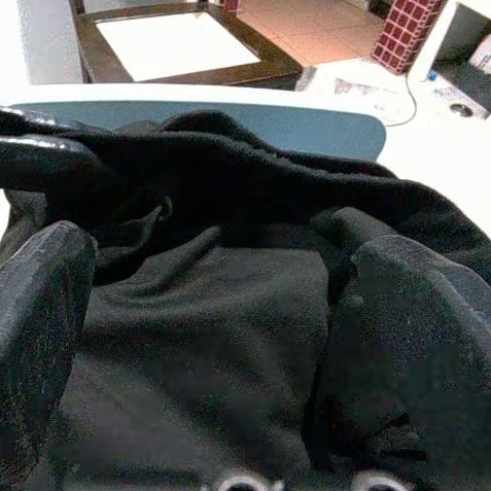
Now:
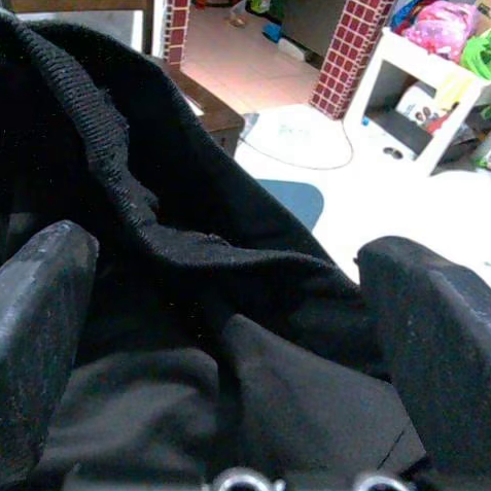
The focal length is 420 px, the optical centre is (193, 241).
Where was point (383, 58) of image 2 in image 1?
[458, 2]
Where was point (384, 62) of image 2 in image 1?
[460, 6]
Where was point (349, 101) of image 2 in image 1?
[416, 53]
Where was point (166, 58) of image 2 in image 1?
[222, 5]
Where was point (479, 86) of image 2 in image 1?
out of view
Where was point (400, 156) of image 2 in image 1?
[470, 114]
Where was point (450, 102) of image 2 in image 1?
out of view
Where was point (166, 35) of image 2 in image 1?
out of view
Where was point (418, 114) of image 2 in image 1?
out of view
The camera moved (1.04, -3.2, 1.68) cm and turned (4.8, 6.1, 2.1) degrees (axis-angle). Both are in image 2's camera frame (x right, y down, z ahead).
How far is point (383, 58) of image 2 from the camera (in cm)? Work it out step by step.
Match in image 1: (458, 2)
Lens distortion: small
With the camera's turn undone = (458, 2) rotated by (-4.8, -6.1, -2.1) degrees = (383, 50)
Disparity in y = 50 - 58 = -8 px, too small to triangulate
Depth ~ 146.3 cm
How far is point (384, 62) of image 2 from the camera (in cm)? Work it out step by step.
Match in image 1: (460, 6)
Lens distortion: small
With the camera's turn undone = (460, 6) rotated by (-4.8, -6.1, -2.1) degrees = (385, 54)
Disparity in y = 54 - 62 = -8 px, too small to triangulate
Depth ~ 149.8 cm
